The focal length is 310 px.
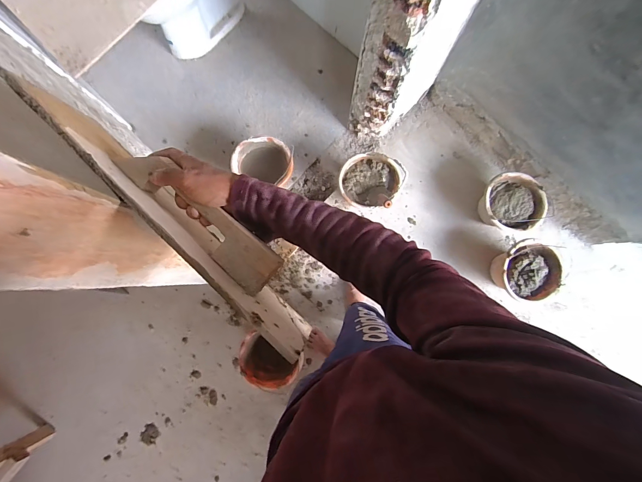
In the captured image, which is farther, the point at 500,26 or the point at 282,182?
the point at 282,182

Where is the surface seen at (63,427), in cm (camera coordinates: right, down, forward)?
(-104.6, 75.6, 124.4)

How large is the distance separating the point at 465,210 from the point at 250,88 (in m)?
1.175

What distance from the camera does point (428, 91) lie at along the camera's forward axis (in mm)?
1376

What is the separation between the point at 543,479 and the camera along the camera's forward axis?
154 millimetres

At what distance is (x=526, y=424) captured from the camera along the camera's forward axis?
0.564 ft

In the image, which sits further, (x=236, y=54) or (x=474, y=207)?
(x=236, y=54)

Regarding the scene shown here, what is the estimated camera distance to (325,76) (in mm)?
1481

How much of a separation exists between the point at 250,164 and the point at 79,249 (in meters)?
1.025

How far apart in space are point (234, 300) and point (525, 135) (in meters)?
1.333

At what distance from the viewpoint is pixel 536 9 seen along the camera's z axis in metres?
0.838

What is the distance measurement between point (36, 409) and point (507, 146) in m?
2.247

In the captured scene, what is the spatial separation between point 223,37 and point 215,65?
14.5cm

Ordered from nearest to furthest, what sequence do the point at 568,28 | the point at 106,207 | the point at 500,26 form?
1. the point at 106,207
2. the point at 568,28
3. the point at 500,26

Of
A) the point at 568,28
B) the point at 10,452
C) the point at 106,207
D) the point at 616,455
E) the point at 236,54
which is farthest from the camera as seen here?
the point at 236,54

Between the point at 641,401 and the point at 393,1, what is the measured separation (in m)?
0.876

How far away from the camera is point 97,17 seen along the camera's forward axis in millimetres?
1089

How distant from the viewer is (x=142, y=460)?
4.060ft

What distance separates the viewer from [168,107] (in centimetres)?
151.0

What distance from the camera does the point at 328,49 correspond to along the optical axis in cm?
149.9

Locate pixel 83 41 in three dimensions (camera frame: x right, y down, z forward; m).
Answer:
(-0.836, -0.700, 1.076)

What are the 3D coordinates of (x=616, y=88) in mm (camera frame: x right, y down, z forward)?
(804, -415, 835)
